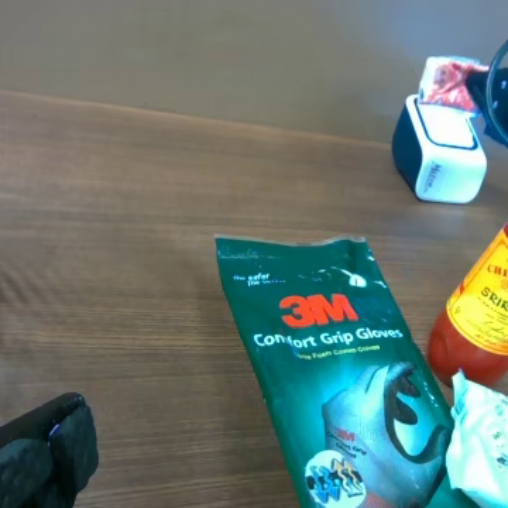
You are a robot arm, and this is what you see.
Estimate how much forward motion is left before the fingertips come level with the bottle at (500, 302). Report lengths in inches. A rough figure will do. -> 7
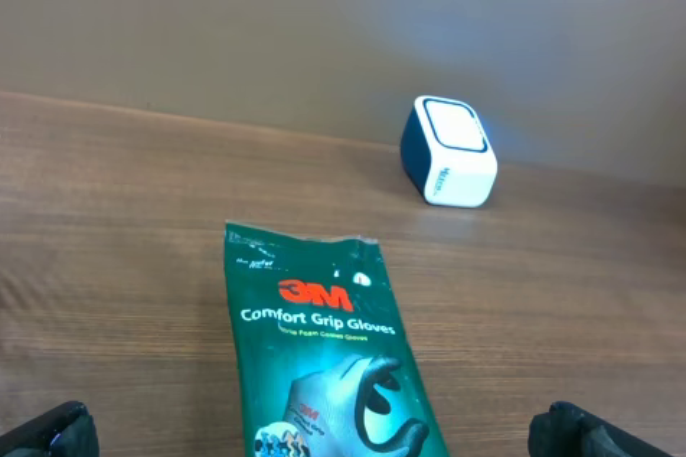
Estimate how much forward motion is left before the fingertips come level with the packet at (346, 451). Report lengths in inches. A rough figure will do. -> 4
